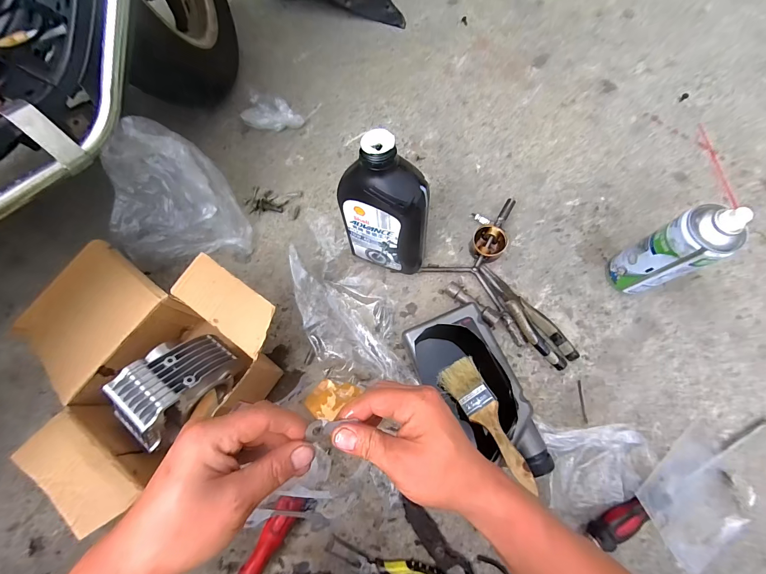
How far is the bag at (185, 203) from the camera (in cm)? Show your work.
Opposite edges: (149, 118), (150, 272)
Actual size across the view ≈ 22.5 cm
Size in the image = √((150 - 149)² + (272 - 118)²) = 154 px
Focal length ≈ 340 px
Depth = focal length · actual size / size in the image = 340 · 22.5 / 154 = 49.7 cm
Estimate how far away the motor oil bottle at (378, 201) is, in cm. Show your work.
Opposite edges: (387, 129), (373, 263)
Actual size across the view ≈ 18.0 cm
Size in the image = √((387 - 373)² + (263 - 129)²) = 135 px
Depth = focal length · actual size / size in the image = 340 · 18.0 / 135 = 45.3 cm
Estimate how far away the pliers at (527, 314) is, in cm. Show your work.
Opposite edges: (479, 270), (575, 360)
Actual size across the view ≈ 19.6 cm
Size in the image = √((575 - 479)² + (360 - 270)²) = 132 px
Depth = focal length · actual size / size in the image = 340 · 19.6 / 132 = 50.5 cm
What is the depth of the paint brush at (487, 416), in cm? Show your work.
Opposite edges: (452, 363), (536, 496)
Actual size across the view ≈ 19.8 cm
Size in the image = √((536 - 452)² + (496 - 363)²) = 157 px
Depth = focal length · actual size / size in the image = 340 · 19.8 / 157 = 42.9 cm
